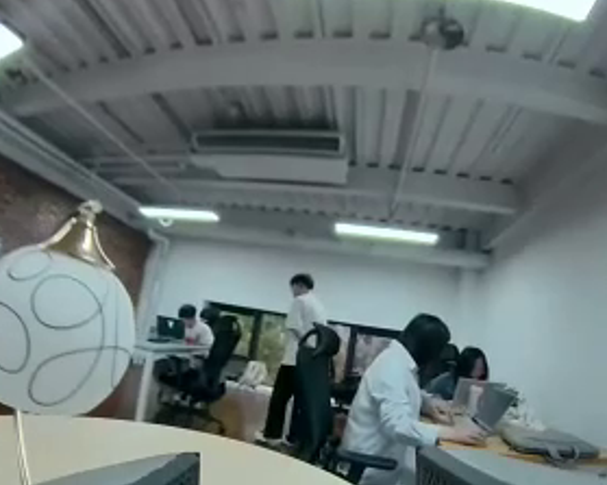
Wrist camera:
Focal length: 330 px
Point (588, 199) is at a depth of 227.2 centimeters.
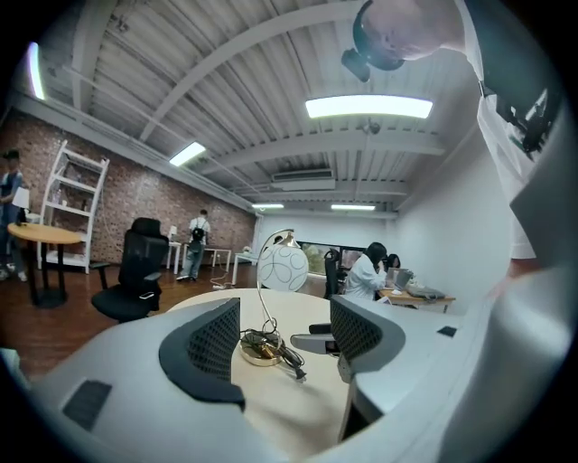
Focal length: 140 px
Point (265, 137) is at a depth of 227.2 centimeters.
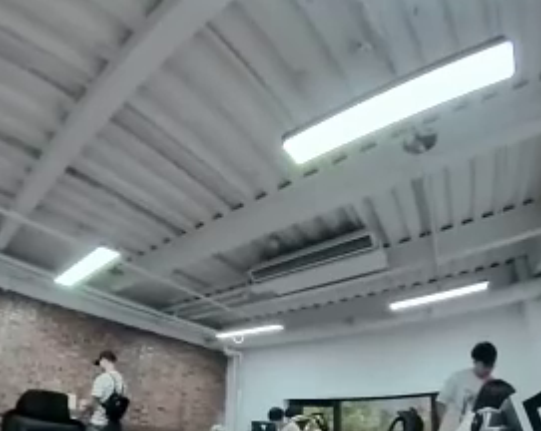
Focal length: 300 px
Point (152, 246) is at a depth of 352.1 centimeters.
